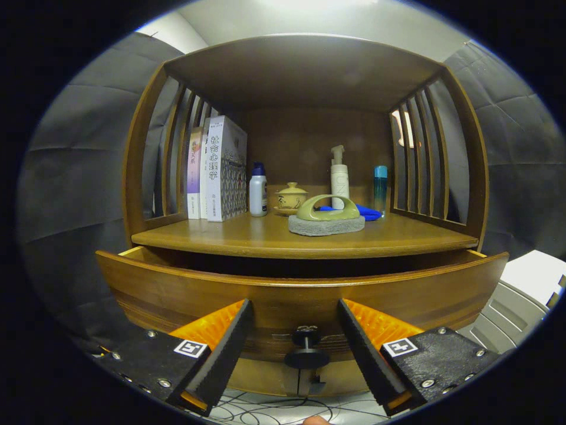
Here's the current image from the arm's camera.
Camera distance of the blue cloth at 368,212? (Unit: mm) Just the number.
372
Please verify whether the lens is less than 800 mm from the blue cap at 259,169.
yes
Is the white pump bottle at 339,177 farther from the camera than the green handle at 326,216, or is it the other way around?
white pump bottle
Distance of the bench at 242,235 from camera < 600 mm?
yes
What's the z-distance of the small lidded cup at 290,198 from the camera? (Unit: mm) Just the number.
419
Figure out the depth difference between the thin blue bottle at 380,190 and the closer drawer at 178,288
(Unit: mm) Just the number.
286
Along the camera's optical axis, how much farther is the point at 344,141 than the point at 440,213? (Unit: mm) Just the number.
226
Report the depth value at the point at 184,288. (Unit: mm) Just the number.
143
